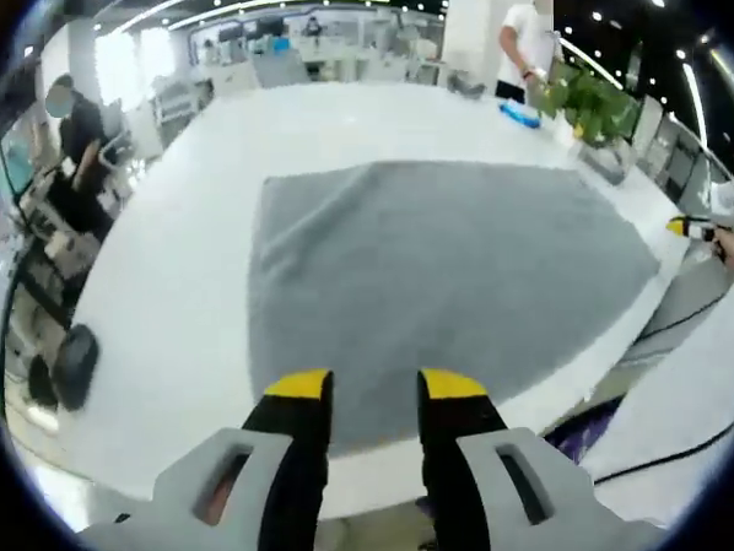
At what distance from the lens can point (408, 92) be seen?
0.793 metres

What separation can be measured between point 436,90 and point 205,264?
1133 millimetres

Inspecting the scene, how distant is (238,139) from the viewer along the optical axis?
47.1 centimetres

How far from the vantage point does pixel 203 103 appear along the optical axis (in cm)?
170.9

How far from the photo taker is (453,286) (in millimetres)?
247

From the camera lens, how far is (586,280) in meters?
0.261

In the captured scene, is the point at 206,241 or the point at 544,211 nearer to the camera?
the point at 206,241

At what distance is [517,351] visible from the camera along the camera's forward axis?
0.669ft

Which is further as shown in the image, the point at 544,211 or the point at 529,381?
the point at 544,211

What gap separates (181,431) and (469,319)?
27.0 centimetres

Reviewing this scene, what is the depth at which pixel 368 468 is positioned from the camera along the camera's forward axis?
144 millimetres

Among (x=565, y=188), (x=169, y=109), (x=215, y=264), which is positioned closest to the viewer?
(x=215, y=264)

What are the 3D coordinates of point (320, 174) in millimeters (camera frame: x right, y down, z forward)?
(-69, -149, 365)

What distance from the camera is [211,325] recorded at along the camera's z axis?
207 mm

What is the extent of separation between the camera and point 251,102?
2.283 feet

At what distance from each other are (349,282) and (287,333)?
7.4 cm

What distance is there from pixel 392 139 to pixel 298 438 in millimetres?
518

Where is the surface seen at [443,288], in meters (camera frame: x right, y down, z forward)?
(0.074, 0.013, 0.245)

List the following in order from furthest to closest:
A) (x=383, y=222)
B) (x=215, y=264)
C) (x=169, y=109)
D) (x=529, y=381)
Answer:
(x=169, y=109) → (x=383, y=222) → (x=215, y=264) → (x=529, y=381)

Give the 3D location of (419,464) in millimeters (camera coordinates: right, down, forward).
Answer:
(36, 134, 146)

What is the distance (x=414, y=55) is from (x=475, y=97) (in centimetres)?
243.9

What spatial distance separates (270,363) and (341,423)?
73mm

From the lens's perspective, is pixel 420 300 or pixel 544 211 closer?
pixel 420 300
